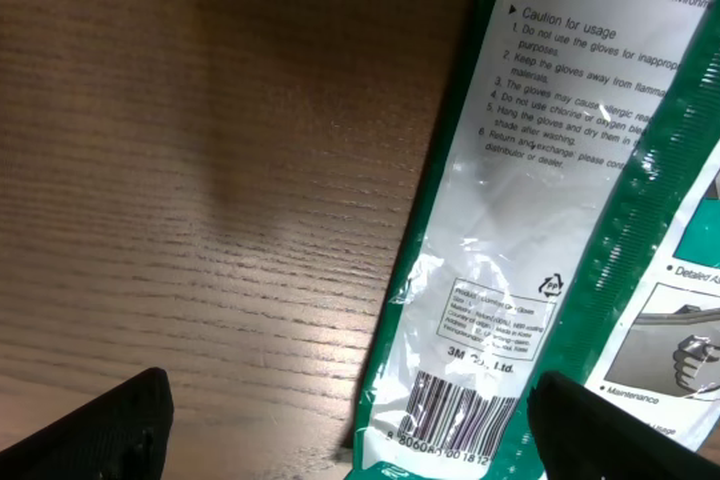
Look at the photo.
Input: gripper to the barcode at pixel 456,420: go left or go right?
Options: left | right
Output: right
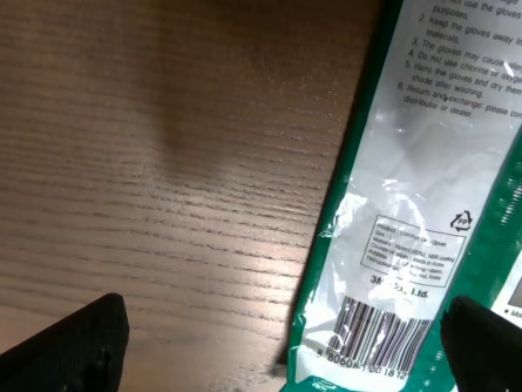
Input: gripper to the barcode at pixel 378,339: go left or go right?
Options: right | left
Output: right
